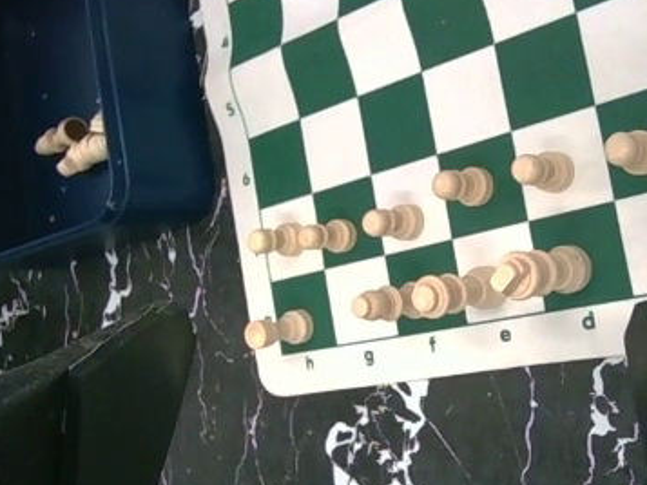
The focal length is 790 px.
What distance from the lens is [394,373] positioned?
1.161 ft

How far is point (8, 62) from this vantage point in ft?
1.848

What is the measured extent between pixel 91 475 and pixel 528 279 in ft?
0.580

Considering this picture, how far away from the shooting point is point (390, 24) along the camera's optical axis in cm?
34.6

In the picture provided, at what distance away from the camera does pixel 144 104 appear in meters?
0.409

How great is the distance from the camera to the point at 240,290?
1.380 feet

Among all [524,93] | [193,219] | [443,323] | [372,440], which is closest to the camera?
[524,93]

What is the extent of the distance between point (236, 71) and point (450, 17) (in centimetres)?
13.2

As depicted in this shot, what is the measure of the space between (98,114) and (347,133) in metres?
0.178

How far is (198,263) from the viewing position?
1.454ft

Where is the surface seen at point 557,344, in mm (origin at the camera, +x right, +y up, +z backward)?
(92, -40, -299)

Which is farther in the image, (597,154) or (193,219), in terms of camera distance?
(193,219)

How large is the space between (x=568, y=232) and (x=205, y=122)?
0.217m

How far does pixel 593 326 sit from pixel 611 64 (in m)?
0.099

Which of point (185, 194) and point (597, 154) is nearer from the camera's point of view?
point (597, 154)

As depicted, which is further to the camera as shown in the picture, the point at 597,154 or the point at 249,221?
the point at 249,221

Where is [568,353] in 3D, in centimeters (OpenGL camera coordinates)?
(9.5, -4.3, -29.6)

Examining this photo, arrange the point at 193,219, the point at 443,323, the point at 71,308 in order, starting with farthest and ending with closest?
1. the point at 71,308
2. the point at 193,219
3. the point at 443,323

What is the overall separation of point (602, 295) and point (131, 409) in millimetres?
206

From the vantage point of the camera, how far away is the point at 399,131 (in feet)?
1.134

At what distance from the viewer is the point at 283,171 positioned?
0.395 meters

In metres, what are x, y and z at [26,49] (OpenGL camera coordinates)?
(-0.193, 0.128, -0.550)

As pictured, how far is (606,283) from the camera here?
284mm
